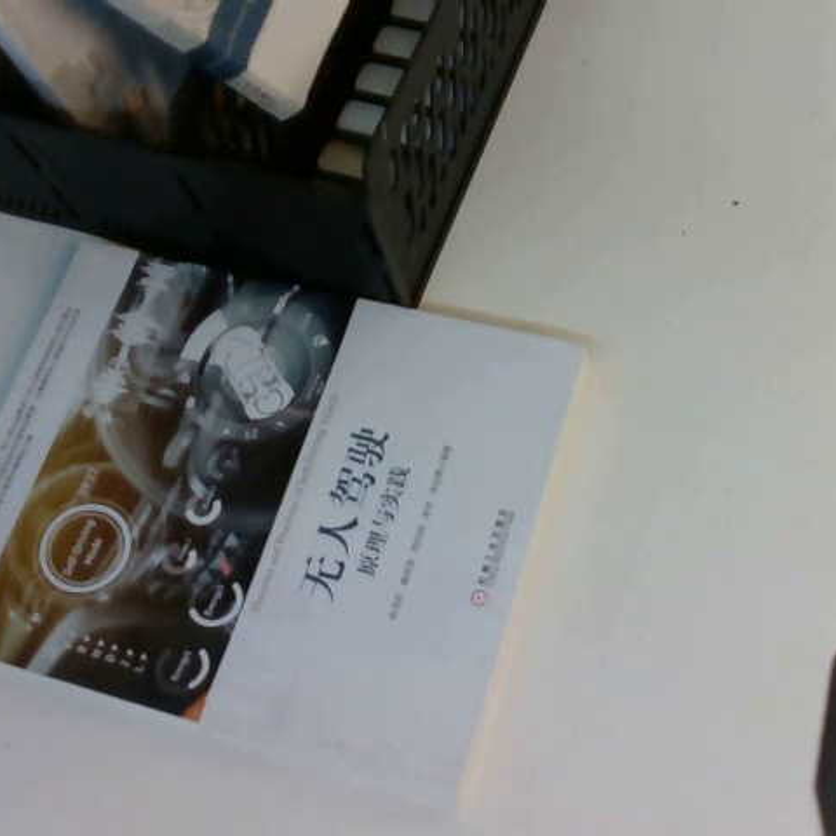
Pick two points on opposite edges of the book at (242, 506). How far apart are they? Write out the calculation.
Actual size ≈ 19.4 cm
Edges: (183, 723), (302, 288)
Apparent size = √((302 − 183)² + (723 − 288)²) = 451 px
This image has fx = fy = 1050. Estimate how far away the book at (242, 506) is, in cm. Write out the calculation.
Distance = focal length × actual size ÷ apparent size = 1050 × 19.4 ÷ 451 = 45.2 cm
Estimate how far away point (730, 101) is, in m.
0.499
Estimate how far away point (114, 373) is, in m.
0.476
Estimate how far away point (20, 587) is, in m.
0.442
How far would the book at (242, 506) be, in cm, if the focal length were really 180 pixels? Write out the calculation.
Distance = focal length × actual size ÷ apparent size = 180 × 19.4 ÷ 451 = 7.7 cm
